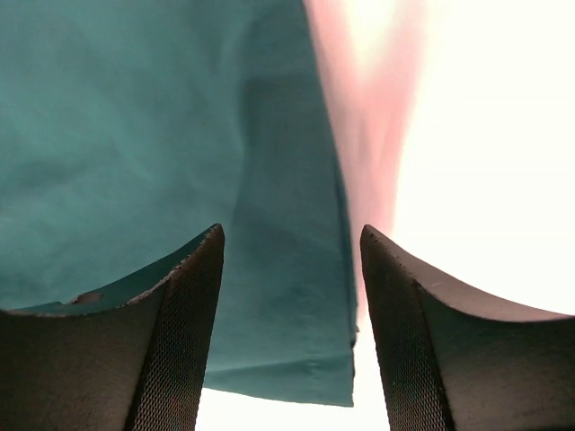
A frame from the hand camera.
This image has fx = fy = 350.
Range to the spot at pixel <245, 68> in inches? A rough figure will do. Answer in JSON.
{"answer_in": 6}
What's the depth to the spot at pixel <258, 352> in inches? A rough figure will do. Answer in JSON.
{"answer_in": 8}
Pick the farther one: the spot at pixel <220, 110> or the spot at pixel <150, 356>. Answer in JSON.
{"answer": "spot at pixel <220, 110>"}
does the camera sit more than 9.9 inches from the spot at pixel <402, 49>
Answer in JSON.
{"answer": false}
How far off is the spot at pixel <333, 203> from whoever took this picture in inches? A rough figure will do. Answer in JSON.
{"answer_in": 7}
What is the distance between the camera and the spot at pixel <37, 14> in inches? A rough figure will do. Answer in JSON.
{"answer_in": 6}
